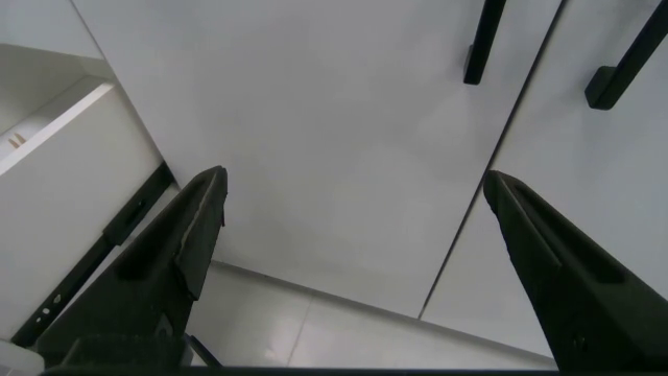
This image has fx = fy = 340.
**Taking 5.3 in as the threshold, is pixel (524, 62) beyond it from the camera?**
yes

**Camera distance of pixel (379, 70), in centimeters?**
26.9

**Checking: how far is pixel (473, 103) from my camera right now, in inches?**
10.5

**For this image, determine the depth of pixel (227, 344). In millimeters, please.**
693

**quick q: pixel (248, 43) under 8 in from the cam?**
no

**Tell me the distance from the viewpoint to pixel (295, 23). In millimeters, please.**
265

